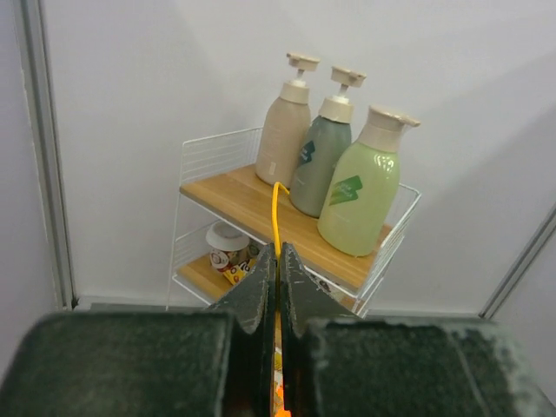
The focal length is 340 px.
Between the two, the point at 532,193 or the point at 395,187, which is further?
the point at 532,193

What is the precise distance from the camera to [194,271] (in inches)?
23.26

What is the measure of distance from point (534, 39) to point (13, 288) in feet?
3.538

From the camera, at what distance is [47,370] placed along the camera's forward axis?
1.20 inches

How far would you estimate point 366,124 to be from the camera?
39.1cm

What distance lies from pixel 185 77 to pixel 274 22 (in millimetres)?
185

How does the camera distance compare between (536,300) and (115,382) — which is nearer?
(115,382)

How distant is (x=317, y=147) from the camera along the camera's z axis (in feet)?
1.540

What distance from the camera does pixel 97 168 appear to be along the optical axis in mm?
669

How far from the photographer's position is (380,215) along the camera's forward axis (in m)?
0.420

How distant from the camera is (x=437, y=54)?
0.656m

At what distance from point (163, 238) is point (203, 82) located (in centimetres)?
35.6

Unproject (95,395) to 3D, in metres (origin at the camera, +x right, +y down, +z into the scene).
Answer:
(-0.016, 0.016, 0.029)

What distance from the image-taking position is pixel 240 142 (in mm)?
681

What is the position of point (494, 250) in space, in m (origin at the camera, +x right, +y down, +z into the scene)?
(0.592, 0.116, 0.946)

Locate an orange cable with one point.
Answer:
(274, 221)

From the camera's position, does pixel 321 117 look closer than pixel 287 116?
Yes

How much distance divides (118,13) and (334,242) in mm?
502
